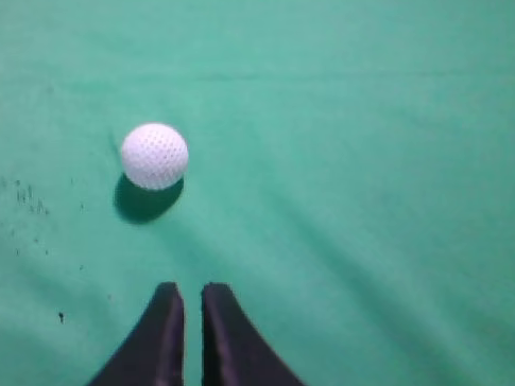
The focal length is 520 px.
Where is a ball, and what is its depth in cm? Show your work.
Position in the image: (154, 157)
Edges: (121, 156), (188, 156)
Apparent size = 188 - 121 = 67 px
Real size: about 3.8 cm
Distance = focal length * real size / apparent size = 520 * 3.8 / 67 = 29.5 cm
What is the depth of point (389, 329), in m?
0.269
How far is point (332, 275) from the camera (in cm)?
28.5
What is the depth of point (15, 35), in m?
0.395
